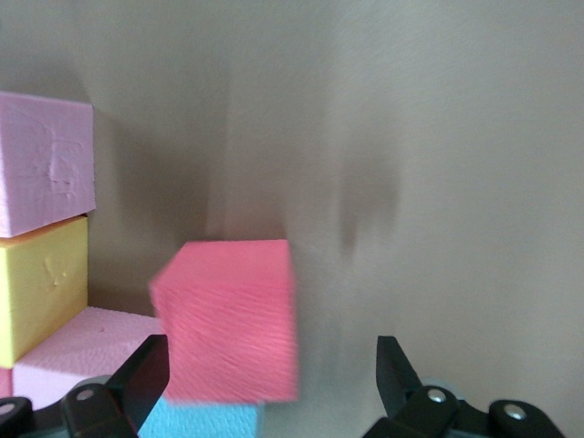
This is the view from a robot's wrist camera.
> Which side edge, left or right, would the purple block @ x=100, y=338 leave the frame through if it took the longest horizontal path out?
right
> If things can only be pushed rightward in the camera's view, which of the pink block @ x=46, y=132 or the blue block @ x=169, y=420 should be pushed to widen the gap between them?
the blue block
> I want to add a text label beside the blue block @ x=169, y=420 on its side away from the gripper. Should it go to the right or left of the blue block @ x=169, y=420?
left
